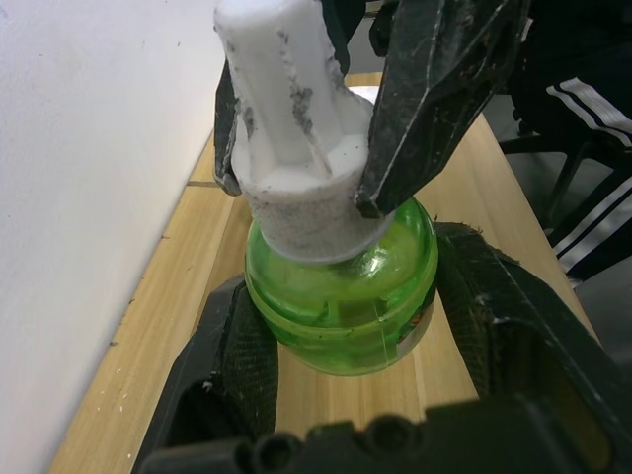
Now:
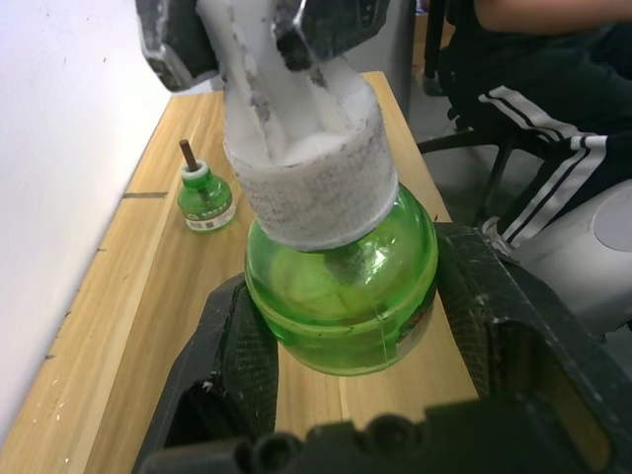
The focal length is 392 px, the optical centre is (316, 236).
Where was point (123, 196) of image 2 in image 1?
[188, 183]
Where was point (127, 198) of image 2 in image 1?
[192, 186]
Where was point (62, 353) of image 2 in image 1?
[126, 341]
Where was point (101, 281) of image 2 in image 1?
[165, 270]
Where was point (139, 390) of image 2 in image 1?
hidden
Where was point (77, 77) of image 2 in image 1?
[152, 61]
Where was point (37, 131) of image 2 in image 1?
[112, 114]
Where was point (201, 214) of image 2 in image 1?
hidden
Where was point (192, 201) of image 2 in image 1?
hidden
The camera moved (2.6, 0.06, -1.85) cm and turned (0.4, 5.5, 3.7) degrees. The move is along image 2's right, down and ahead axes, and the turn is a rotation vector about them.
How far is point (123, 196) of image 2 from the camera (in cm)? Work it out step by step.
In image 1: (188, 183)
Lens distortion: small
Corrected for the turn = (188, 183) rotated by (-0.4, -5.5, -3.7) degrees = (142, 194)
Shift in x = 142 - 123 = 19 px
Pixels from centre = 142 - 316 = -174 px
Depth = (focal length × move right - pixels from centre × move ahead) / shift = (392 × 2.6 - (-174) × (-1.85)) / 19 = (1019.2 - 321.9) / 19 = 697.3 / 19 = 36.7 cm
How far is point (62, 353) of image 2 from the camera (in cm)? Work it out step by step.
In image 1: (126, 341)
Lens distortion: small
Corrected for the turn = (126, 341) rotated by (-0.4, -5.5, -3.7) degrees = (85, 364)
Shift in x = 85 - 62 = 23 px
Pixels from centre = 85 - 316 = -231 px
Depth = (focal length × move right - pixels from centre × move ahead) / shift = (392 × 2.6 - (-231) × (-1.85)) / 23 = (1019.2 - 427.35) / 23 = 591.85 / 23 = 25.7 cm
